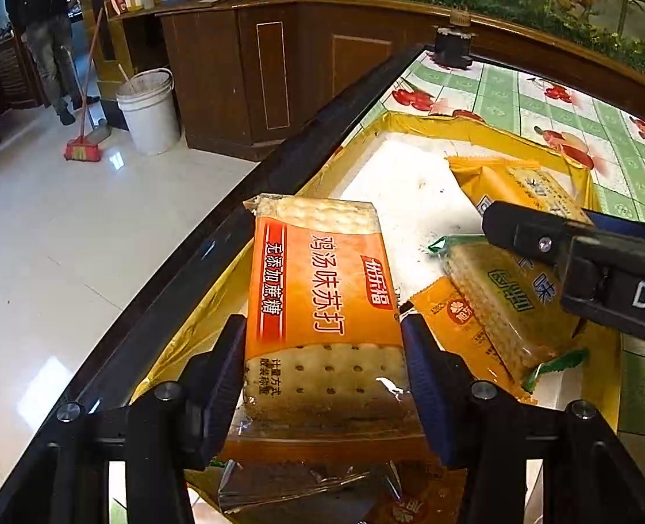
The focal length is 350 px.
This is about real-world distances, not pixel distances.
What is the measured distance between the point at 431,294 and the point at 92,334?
1192 mm

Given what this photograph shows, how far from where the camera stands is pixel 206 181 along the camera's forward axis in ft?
4.883

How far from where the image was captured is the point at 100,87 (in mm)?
1702

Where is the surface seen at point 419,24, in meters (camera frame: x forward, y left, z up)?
(0.973, -0.332, 0.799)

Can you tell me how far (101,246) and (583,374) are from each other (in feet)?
5.013

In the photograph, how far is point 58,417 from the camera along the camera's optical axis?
0.063 m

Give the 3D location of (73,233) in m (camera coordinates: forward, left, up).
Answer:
(1.303, 1.114, 0.102)

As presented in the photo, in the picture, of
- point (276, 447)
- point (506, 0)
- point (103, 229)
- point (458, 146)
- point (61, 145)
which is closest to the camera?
point (276, 447)

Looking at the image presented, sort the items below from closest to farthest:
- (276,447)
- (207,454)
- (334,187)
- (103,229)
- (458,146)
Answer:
(207,454)
(276,447)
(334,187)
(458,146)
(103,229)

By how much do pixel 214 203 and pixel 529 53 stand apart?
132.6 centimetres

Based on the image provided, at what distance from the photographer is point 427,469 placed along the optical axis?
0.119 meters

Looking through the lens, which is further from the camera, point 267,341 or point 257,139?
point 257,139

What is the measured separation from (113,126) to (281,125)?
1286mm

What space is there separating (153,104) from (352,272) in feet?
5.665

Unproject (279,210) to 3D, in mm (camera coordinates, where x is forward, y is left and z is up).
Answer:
(154, 19, 23)

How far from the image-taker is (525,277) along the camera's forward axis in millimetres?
165

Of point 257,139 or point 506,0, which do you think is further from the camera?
point 257,139

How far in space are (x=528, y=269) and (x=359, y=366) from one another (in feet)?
0.352

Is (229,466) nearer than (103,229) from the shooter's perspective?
Yes

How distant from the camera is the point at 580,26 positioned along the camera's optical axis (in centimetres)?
75.9

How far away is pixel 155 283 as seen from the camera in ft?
0.711

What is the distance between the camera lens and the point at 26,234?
1.303m

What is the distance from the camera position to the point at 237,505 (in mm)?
100
